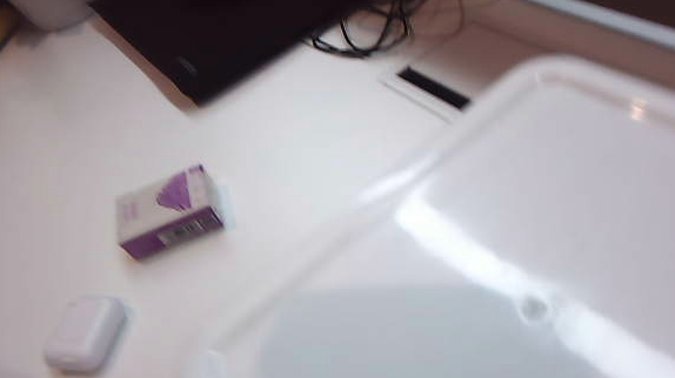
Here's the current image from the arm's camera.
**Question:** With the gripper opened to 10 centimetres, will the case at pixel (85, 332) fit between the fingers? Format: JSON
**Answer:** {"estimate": true}

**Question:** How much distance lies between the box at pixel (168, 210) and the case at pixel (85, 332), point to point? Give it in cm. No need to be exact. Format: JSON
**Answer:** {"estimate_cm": 11}

